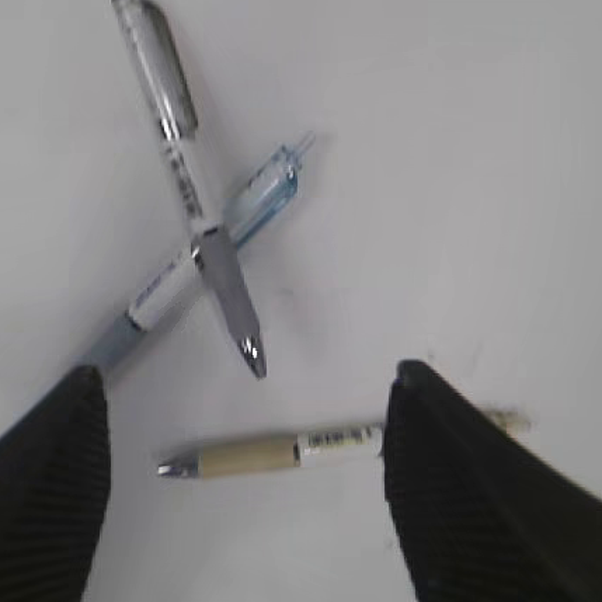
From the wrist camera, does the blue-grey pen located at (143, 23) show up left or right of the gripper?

Left

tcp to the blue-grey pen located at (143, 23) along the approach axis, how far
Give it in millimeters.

146 mm

